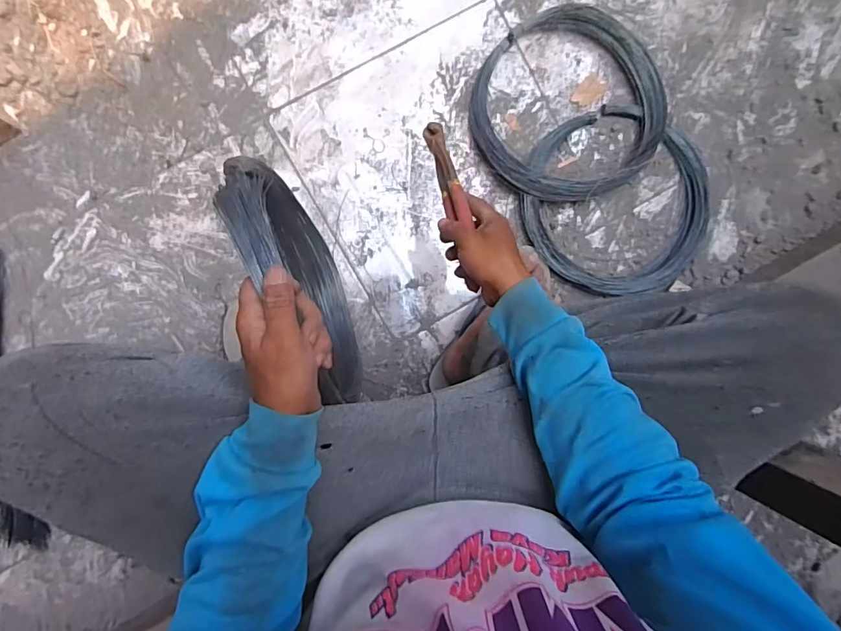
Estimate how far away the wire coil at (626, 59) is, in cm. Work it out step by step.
Edge pixels: (468, 105), (667, 105)
True size ≈ 30.7 cm
Size in the image = 667 - 468 = 199 px
Focal length ≈ 480 px
Depth = focal length × true size / size in the image = 480 × 30.7 / 199 = 74.1 cm
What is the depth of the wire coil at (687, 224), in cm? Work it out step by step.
Edge pixels: (614, 104), (614, 296)
True size ≈ 30.7 cm
Size in the image = 296 - 104 = 192 px
Depth = focal length × true size / size in the image = 480 × 30.7 / 192 = 76.8 cm
